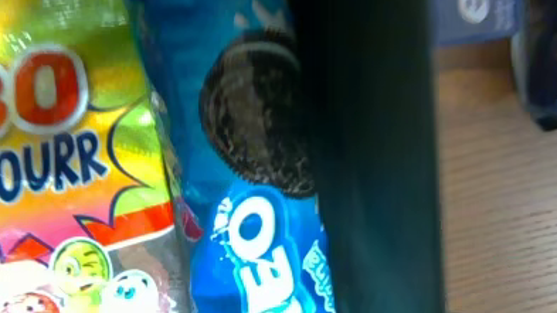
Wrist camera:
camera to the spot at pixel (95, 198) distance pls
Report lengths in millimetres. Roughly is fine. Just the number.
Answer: 132
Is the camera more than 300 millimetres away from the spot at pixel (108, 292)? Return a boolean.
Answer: False
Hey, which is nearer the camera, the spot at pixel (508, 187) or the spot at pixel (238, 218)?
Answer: spot at pixel (238, 218)
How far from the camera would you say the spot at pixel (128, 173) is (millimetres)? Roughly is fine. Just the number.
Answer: 134
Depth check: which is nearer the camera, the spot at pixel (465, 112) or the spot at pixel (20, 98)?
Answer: spot at pixel (20, 98)
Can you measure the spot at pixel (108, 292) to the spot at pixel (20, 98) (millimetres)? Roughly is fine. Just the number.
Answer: 62
